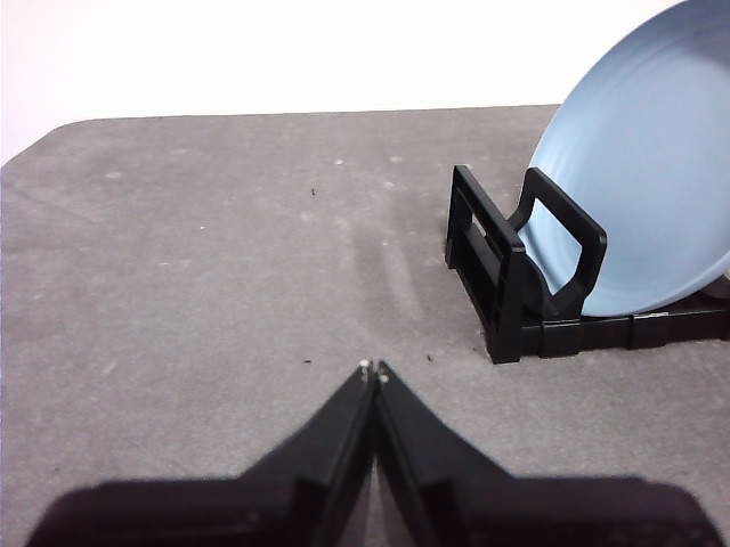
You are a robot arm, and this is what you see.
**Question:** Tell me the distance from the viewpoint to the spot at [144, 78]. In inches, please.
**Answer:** Depth: 27.5 in.

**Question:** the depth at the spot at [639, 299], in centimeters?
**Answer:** The camera is 31.0 cm from the spot at [639, 299].

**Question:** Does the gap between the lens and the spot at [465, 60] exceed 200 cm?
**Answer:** no

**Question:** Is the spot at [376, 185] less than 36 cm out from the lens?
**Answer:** no

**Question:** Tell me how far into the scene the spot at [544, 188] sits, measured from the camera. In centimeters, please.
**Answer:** It's about 34.6 cm away.

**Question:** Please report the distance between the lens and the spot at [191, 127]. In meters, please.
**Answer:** The camera is 0.683 m from the spot at [191, 127].

